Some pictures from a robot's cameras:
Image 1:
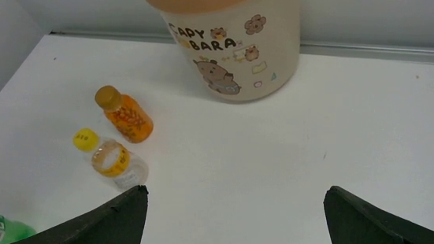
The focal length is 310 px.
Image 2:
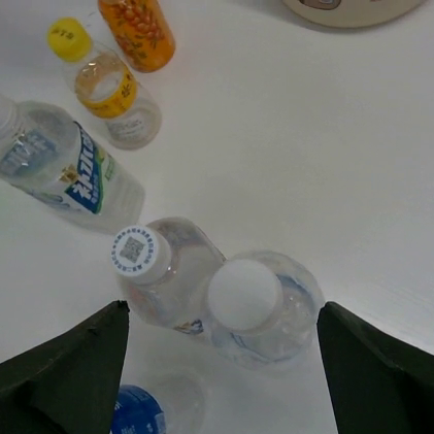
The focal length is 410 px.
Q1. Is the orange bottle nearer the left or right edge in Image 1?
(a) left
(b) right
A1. a

